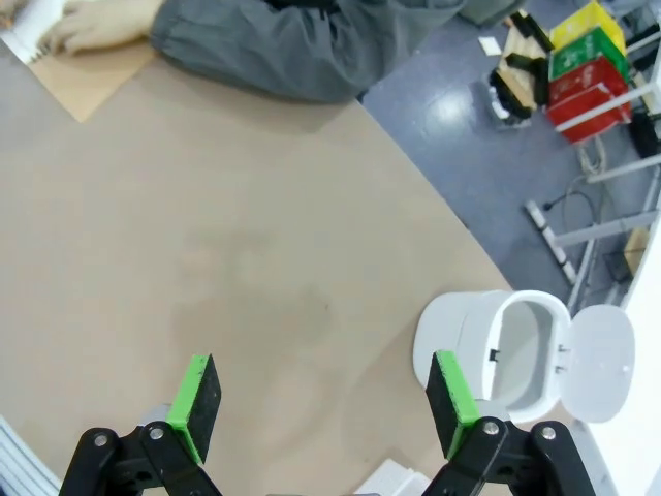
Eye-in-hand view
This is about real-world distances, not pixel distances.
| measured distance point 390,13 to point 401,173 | 19.4cm. |
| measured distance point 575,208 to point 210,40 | 210.4cm. |
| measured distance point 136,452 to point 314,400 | 33.5cm. |
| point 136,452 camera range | 8.4cm. |
